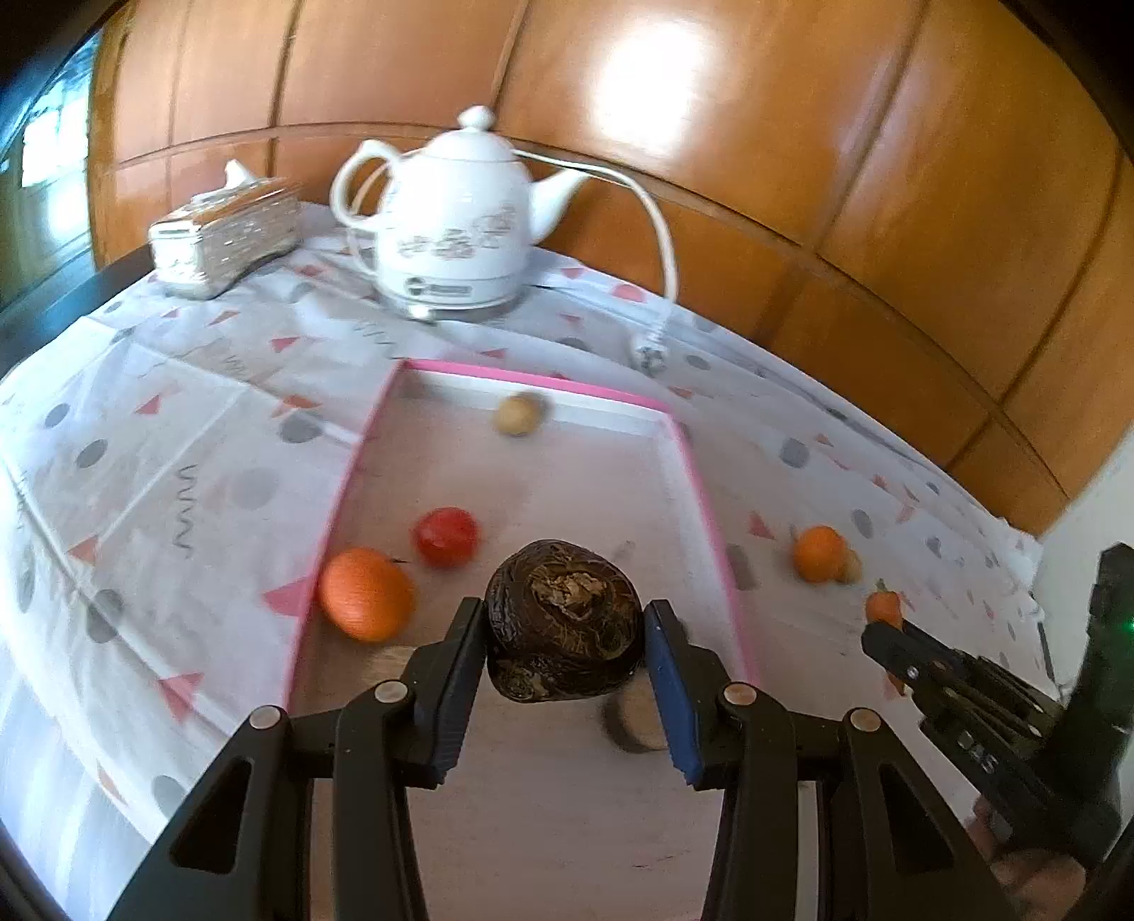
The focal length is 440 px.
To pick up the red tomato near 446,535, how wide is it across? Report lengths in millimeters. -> I'd estimate 29 mm.
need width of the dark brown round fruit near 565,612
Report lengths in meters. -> 0.039 m, roughly.
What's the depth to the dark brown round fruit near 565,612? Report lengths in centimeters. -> About 10.3 cm from the camera.
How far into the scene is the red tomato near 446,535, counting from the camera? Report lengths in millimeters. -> I'd estimate 188 mm.
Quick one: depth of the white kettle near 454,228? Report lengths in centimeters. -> It's about 29.5 cm away.
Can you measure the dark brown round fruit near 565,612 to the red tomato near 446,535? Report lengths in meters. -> Best guess: 0.100 m.
